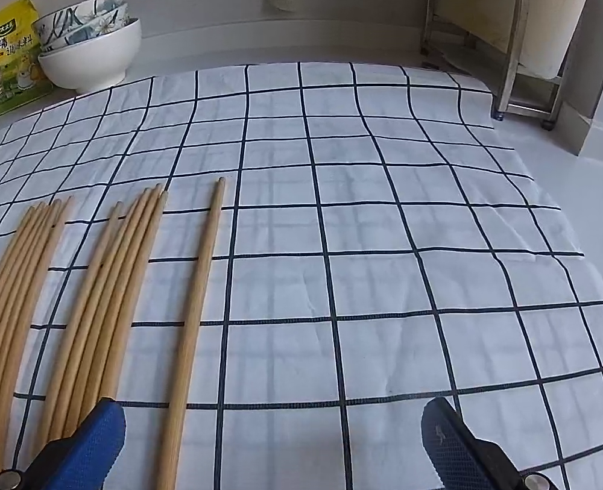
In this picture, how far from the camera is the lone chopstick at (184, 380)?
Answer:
About 13.4 centimetres.
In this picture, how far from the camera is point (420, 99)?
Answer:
About 30.6 centimetres.
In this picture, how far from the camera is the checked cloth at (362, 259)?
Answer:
About 18.5 centimetres.
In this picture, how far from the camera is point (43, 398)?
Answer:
About 12.7 centimetres.
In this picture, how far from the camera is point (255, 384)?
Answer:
About 13.8 centimetres.
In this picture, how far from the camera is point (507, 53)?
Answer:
About 28.1 centimetres.
